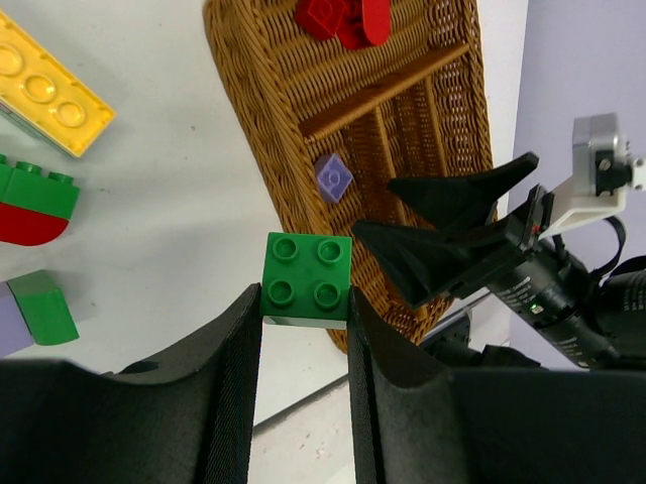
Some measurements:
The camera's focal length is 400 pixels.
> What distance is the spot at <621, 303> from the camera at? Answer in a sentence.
That's 24.6 centimeters.
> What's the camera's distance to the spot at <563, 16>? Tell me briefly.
63.3 centimeters.
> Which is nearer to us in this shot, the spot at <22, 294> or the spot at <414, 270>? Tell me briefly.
Going with the spot at <22, 294>.
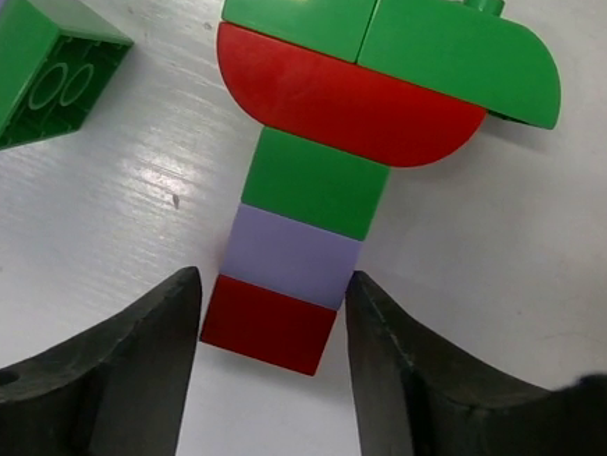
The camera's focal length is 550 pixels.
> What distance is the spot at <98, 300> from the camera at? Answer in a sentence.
That's 17.1 centimeters.
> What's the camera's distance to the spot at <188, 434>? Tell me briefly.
18.3 centimeters.
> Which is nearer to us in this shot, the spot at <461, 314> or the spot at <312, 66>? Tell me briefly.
Going with the spot at <312, 66>.
